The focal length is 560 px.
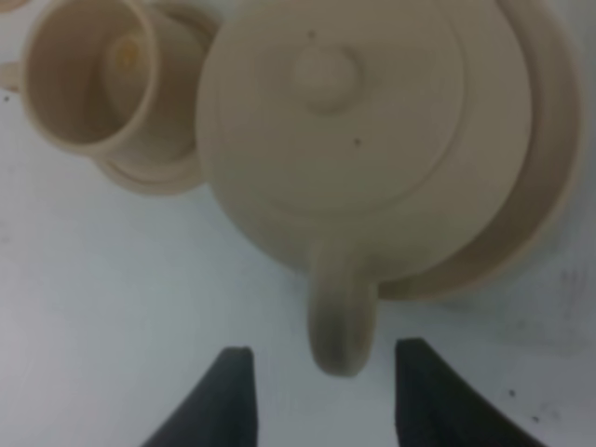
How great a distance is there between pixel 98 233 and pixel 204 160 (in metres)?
0.09

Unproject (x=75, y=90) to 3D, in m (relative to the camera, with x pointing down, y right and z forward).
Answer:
(-0.047, -0.076, 0.196)

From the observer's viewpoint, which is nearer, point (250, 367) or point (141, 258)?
point (250, 367)

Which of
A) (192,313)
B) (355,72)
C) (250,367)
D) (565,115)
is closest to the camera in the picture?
(250,367)

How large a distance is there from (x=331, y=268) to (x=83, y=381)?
5.45 inches

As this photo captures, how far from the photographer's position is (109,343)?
0.22 m

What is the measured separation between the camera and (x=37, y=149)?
0.782 ft

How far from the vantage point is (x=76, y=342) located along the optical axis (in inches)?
9.02

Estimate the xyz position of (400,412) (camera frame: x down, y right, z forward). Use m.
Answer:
(0.038, 0.022, 0.117)

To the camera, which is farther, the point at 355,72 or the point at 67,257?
the point at 67,257

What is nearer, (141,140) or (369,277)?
(369,277)

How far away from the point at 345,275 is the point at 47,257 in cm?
15.0

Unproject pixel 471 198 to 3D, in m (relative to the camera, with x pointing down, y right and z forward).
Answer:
(-0.007, 0.042, 0.134)

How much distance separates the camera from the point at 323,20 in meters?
0.13

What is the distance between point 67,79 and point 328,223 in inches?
4.52

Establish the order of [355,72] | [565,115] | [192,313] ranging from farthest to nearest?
[192,313] > [565,115] > [355,72]

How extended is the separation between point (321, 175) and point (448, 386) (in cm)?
6.1

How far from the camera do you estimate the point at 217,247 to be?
0.681 feet

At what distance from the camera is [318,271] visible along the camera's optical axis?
142 millimetres

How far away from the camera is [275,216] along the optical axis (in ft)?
0.47

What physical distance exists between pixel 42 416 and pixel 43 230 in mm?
77

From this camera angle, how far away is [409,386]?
10.6 cm

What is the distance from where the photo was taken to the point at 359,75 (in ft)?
0.42
